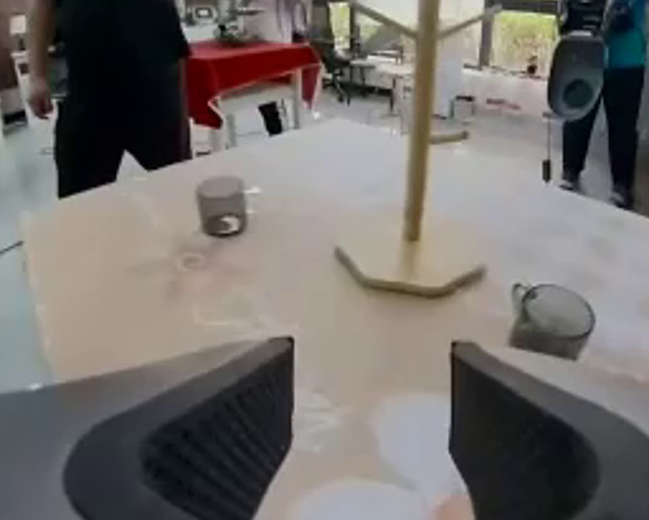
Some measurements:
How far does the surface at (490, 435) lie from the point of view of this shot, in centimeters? 8.6
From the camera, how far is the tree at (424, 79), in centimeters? 28.9
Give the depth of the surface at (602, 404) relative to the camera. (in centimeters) 6.5
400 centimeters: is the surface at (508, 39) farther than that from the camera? no
